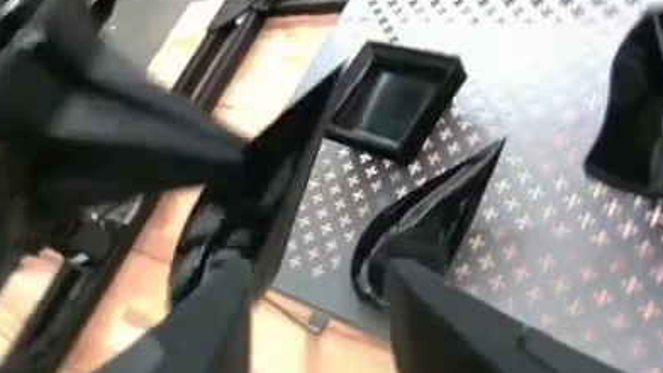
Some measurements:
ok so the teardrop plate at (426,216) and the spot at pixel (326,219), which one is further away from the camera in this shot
The spot at pixel (326,219) is further away.

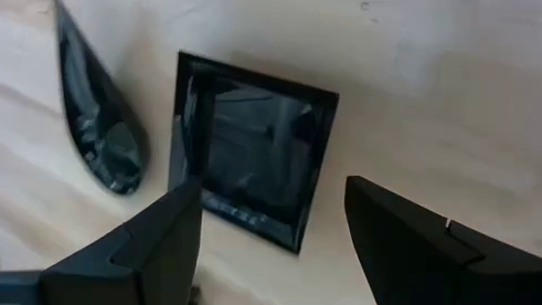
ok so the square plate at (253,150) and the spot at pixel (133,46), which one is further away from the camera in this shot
The spot at pixel (133,46) is further away.

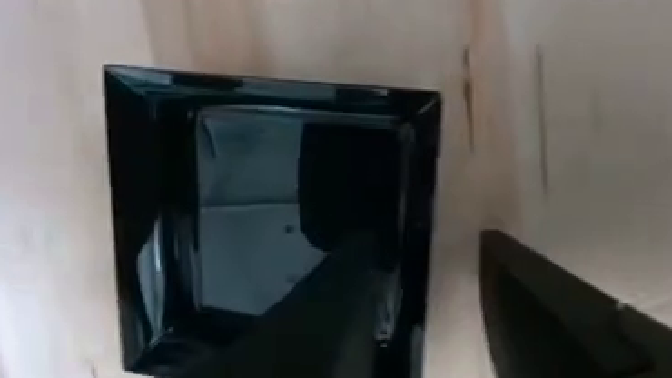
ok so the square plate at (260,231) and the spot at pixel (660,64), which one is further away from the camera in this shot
The square plate at (260,231) is further away.

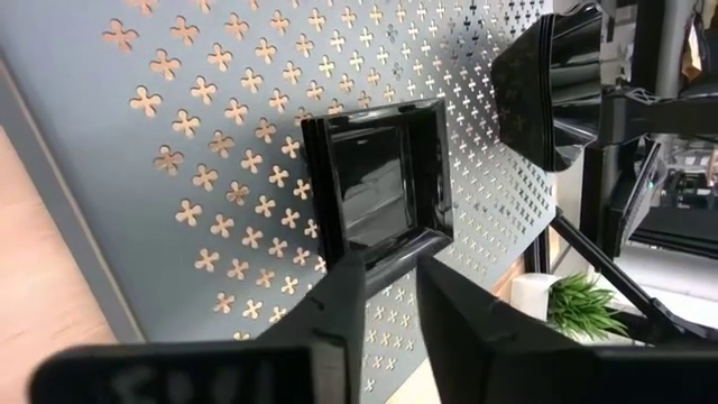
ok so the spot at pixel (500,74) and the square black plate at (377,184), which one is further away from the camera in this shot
The spot at pixel (500,74) is further away.

